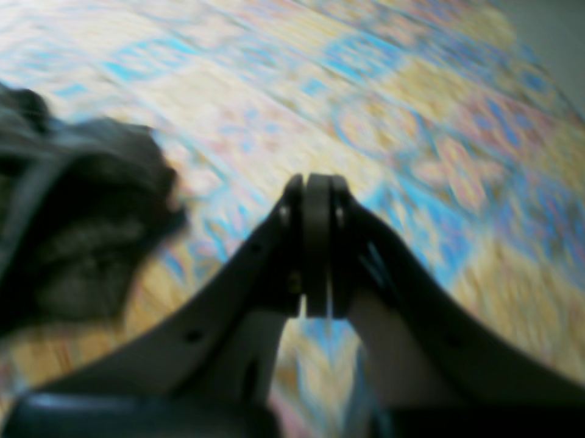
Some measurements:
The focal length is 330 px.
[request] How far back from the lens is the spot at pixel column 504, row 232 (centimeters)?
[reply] approx. 23.8 centimeters
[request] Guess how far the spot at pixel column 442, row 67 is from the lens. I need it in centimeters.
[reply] approx. 36.9 centimeters
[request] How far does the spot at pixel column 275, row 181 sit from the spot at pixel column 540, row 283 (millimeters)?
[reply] approx. 208 millimeters
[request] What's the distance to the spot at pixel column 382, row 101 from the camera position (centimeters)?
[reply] approx. 33.5 centimeters
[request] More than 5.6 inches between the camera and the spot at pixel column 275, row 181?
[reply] yep
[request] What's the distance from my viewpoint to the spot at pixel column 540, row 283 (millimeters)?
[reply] approx. 213 millimeters
